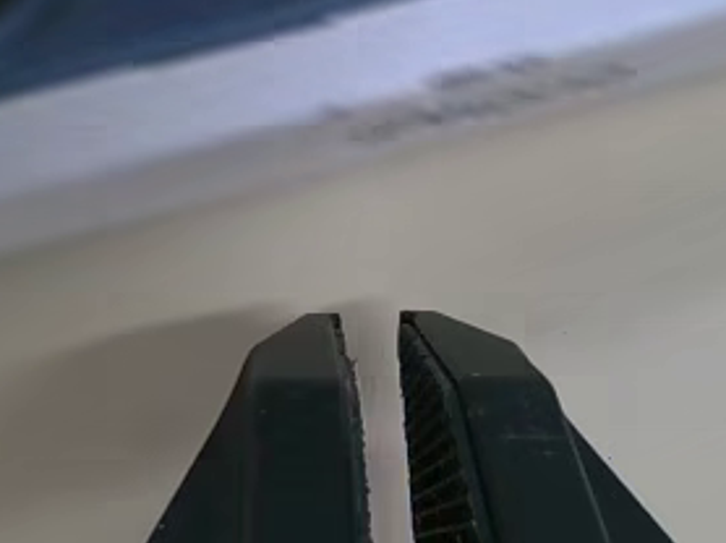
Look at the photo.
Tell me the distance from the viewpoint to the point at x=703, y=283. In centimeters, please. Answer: 11.4 centimeters
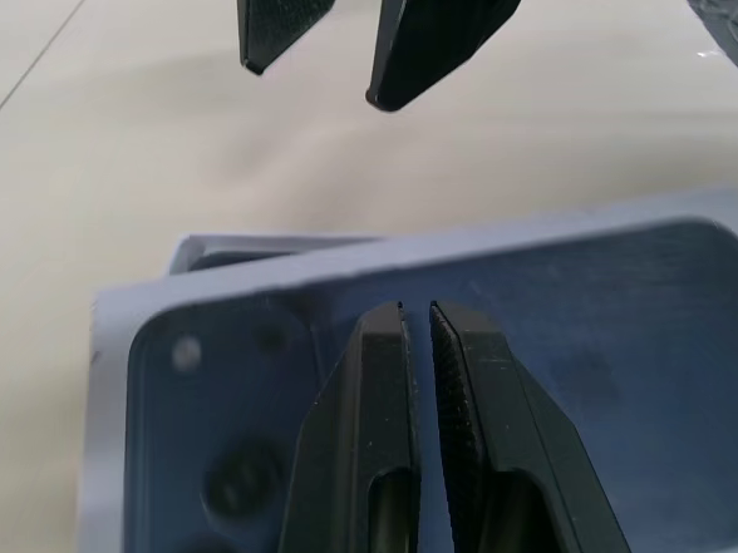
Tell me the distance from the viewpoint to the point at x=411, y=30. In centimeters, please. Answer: 10.8 centimeters
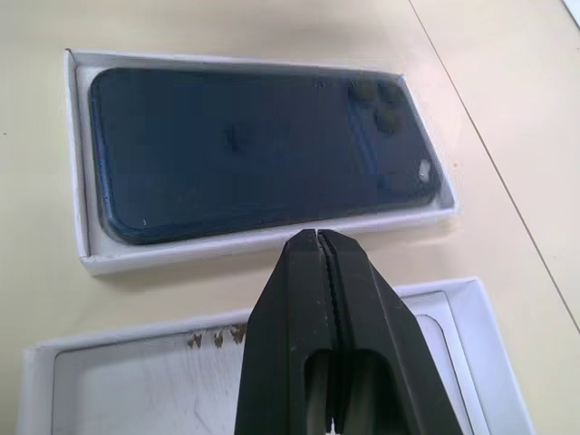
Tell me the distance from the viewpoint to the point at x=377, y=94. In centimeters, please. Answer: 22.6 centimeters
